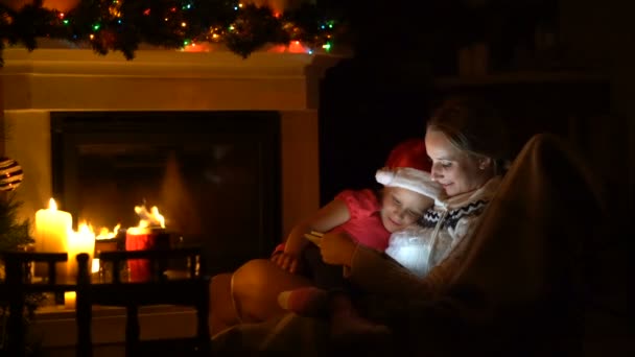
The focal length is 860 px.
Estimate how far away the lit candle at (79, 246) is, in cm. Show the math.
Endpoints: (90, 224), (90, 273)
Real size ≈ 15.0 cm
Size in the image = 273 - 224 = 49 px
Depth = focal length · real size / size in the image = 860 · 15.0 / 49 = 263.3 cm
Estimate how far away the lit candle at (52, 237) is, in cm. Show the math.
Endpoints: (49, 199), (44, 275)
Real size ≈ 23.3 cm
Size in the image = √((49 - 44)² + (275 - 199)²) = 76 px
Depth = focal length · real size / size in the image = 860 · 23.3 / 76 = 263.7 cm
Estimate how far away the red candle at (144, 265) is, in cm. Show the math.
Endpoints: (147, 227), (146, 280)
Real size ≈ 16.3 cm
Size in the image = √((147 - 146)² + (280 - 227)²) = 53 px
Depth = focal length · real size / size in the image = 860 · 16.3 / 53 = 264.5 cm
